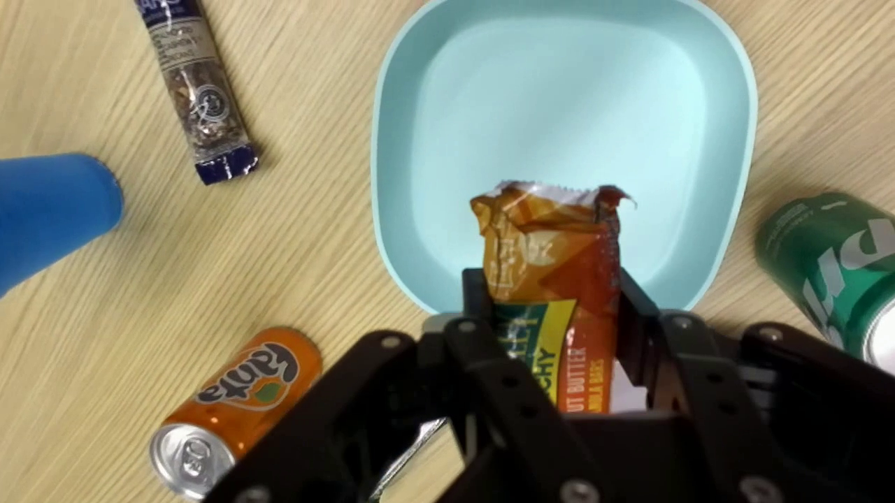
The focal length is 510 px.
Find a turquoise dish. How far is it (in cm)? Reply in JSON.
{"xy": [559, 98], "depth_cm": 28.1}
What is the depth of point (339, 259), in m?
0.336
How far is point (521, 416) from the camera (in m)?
0.090
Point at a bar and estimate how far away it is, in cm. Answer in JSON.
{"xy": [549, 238], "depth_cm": 14.1}
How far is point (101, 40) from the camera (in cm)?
32.7
